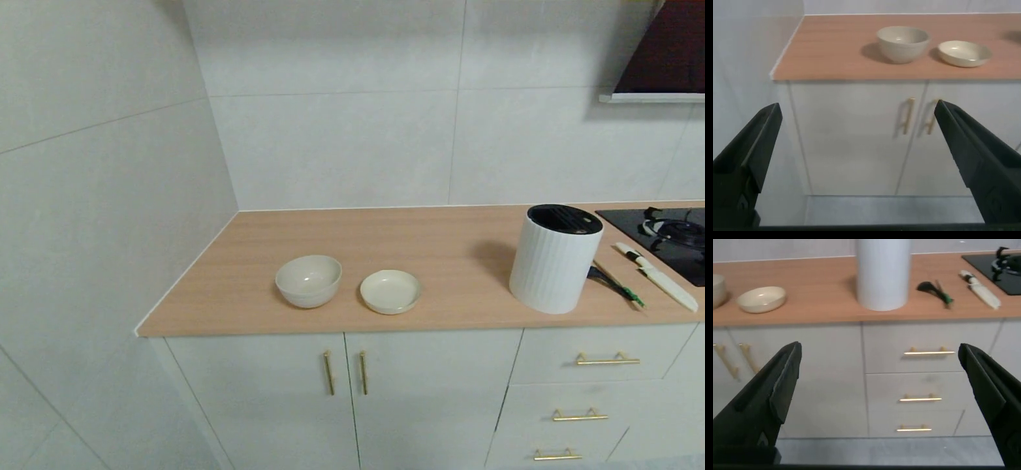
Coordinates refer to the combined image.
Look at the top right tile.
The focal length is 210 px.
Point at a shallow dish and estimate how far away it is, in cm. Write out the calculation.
Position in the image: (963, 53)
Opposite edges: (938, 53), (991, 53)
Apparent size = 991 - 938 = 53 px
Physical size ≈ 14.6 cm
Depth = focal length * physical size / apparent size = 210 * 14.6 / 53 = 57.8 cm
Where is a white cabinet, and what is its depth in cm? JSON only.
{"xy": [857, 134], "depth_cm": 71.5}
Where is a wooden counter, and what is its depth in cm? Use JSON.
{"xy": [831, 44], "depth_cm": 70.1}
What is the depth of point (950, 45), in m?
0.65
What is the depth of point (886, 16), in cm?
96.4
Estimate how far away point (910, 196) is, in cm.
107.8
